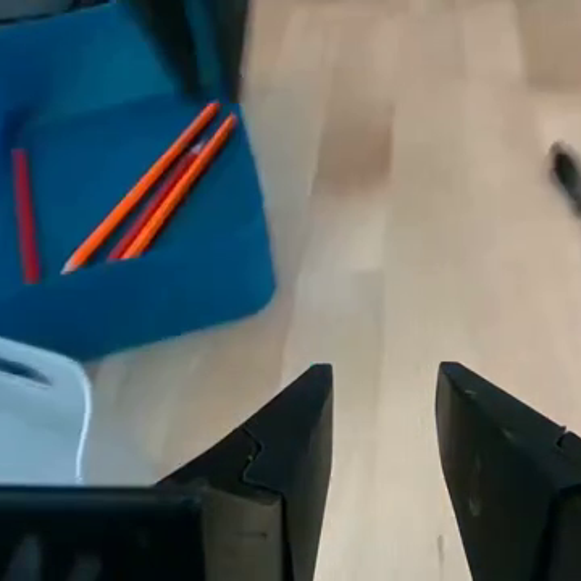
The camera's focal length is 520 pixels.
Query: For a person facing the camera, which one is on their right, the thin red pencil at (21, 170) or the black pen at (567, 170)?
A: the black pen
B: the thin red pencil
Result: B: the thin red pencil
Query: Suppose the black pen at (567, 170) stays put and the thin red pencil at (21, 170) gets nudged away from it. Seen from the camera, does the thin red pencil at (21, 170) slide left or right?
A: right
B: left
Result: B: left
